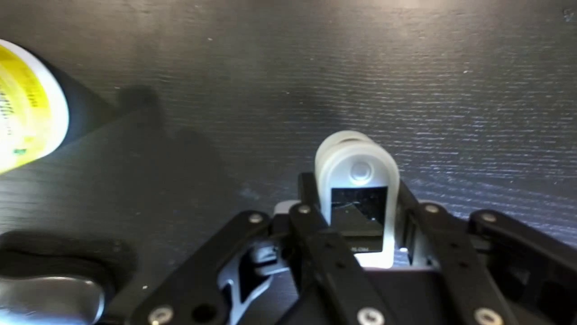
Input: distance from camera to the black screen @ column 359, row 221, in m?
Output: 0.151 m
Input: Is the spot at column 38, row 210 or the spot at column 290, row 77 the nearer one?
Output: the spot at column 290, row 77
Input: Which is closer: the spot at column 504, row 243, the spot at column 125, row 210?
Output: the spot at column 504, row 243
